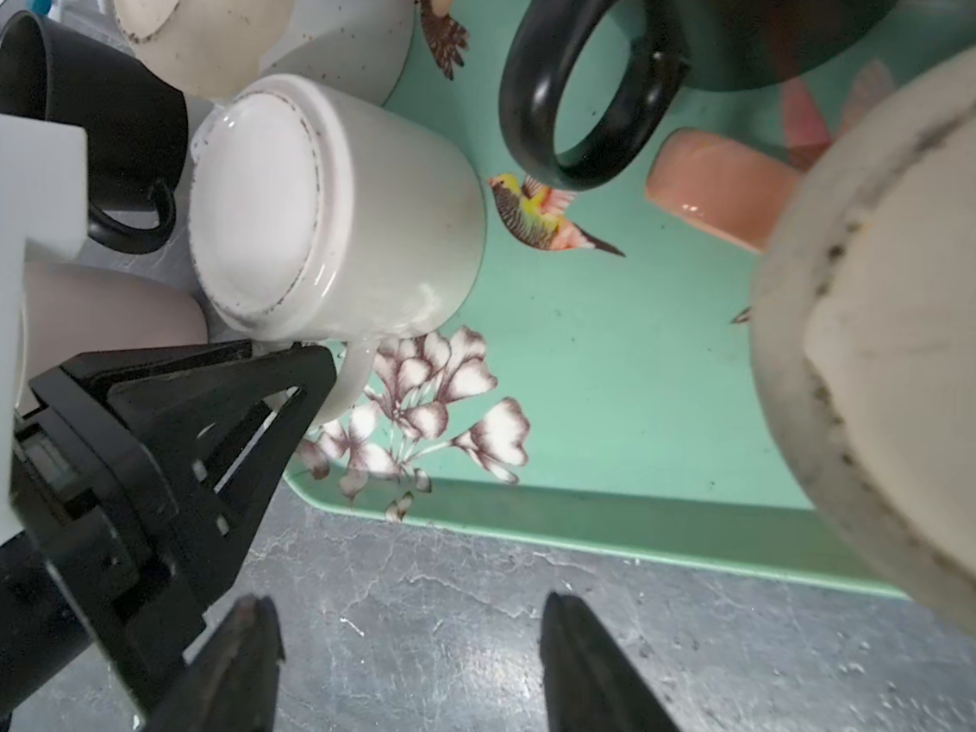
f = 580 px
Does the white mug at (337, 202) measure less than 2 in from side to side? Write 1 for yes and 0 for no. 0
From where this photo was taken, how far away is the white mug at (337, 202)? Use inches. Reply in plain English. About 6.8 in from the camera.
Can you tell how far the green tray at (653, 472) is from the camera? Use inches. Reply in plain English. Around 7.3 in.
